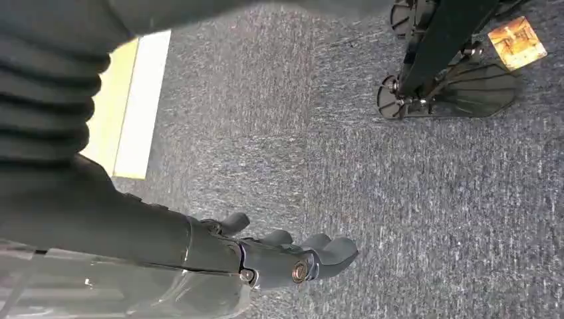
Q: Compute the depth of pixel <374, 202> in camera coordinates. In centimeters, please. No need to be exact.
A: 67
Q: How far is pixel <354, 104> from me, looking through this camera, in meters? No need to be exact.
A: 0.72
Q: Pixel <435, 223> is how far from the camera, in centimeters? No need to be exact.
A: 60
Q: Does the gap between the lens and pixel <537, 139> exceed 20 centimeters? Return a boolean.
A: true
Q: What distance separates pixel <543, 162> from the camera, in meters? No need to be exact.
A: 0.51
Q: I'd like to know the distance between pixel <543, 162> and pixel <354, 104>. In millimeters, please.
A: 385
